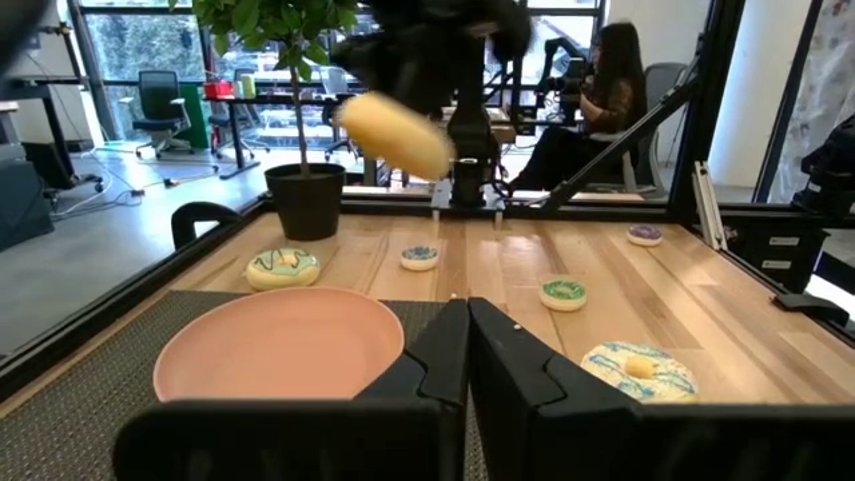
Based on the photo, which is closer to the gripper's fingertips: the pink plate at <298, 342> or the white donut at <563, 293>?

The pink plate

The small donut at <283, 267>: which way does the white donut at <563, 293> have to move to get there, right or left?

Left

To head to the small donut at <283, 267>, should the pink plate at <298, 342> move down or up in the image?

Up

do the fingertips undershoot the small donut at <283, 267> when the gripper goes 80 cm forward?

No

